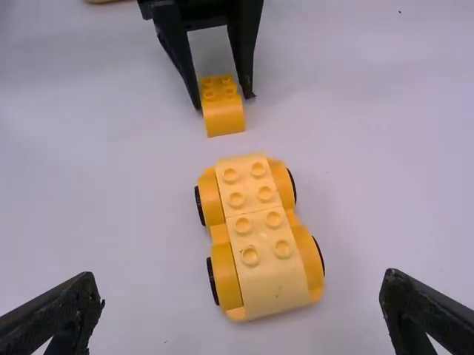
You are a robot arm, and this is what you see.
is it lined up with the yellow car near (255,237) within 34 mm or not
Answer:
yes
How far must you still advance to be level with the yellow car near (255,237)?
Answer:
48 mm
